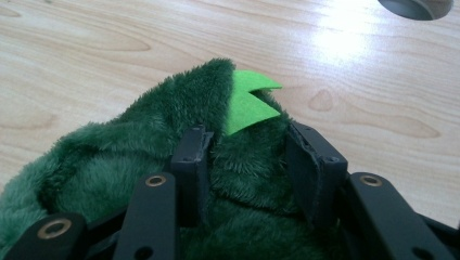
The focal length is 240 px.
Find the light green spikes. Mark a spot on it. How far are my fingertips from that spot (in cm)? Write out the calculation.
Where the fingertips would meet: at (248, 143), depth ≈ 11.2 cm
Light green spikes: at (250, 102), depth ≈ 9.9 cm
Forward = object depth - fingertip depth = 9.9 - 11.2 = -1.3 cm
Right of the fingertips ≈ 0.0 cm
Down from the fingertips ≈ -1.8 cm
Distance = sqrt(forward^2 + right^2 + down^2) = sqrt((-1.3)^2 + 0.0^2 + (-1.8)^2) = 2.2 cm
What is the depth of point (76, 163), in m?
0.088
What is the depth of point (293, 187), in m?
0.088
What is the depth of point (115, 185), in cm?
8.4
